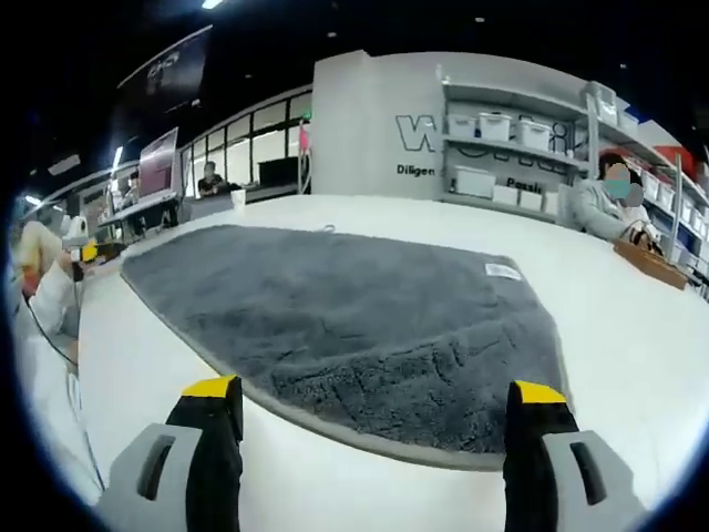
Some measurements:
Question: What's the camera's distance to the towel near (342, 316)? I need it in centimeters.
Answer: 19.6 cm, roughly.

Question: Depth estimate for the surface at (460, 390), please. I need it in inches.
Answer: Approximately 4.8 in.

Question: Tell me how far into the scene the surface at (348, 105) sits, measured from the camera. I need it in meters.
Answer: The depth is 2.367 m.

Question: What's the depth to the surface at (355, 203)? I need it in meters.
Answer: Looks like 0.898 m.

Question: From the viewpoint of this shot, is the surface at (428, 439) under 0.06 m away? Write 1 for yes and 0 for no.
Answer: 0

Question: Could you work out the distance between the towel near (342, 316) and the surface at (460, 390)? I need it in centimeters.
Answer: Around 11.2 cm.

